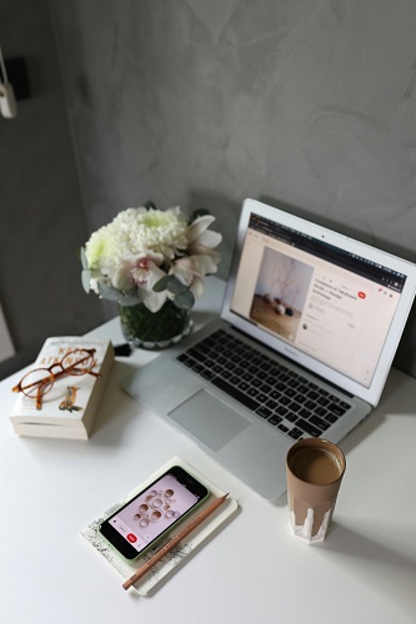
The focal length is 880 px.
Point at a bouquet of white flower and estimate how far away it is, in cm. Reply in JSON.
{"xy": [151, 257], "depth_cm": 124.2}
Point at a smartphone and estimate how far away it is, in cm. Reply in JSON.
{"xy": [153, 513], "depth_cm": 111.1}
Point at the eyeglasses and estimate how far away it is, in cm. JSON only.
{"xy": [48, 376], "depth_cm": 124.4}
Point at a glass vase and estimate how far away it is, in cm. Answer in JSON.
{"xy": [154, 325], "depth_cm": 132.8}
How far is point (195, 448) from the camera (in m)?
1.197
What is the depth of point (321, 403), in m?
1.236
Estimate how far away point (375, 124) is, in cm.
115.9
